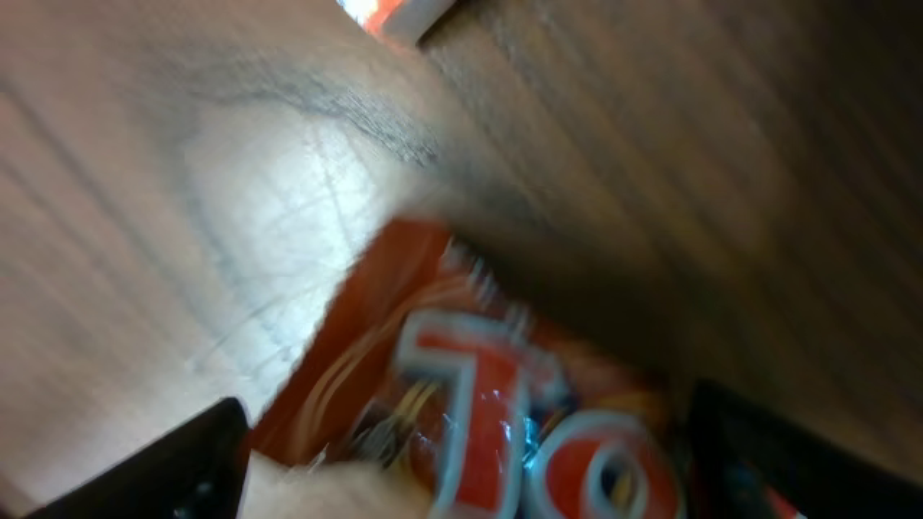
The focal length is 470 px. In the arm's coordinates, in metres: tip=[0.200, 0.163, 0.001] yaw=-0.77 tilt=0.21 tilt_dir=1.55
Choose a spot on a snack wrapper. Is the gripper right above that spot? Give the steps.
Snack wrapper: at (443, 388)
Where the gripper would land: (456, 429)
Error right in the picture ≈ 0.000 m
Error up in the picture ≈ 0.016 m
Picture right, in the arm's axes = (cos(yaw), sin(yaw)) = (cos(-0.77), sin(-0.77)) = (0.718, -0.696)
Picture up, in the arm's axes = (-sin(yaw), cos(yaw)) = (0.696, 0.718)
Move = error right · picture right + error up · picture up = 0.000 · (0.718, -0.696) + 0.016 · (0.696, 0.718) = (0.011, 0.011) m
New position = tip + move = (0.200, 0.163) + (0.011, 0.011) = (0.211, 0.174) m
Distance to move = √(0.011² + 0.011²) = 0.016 m
Lined up (within 0.02 m)? 0.016 < 0.02, so yes
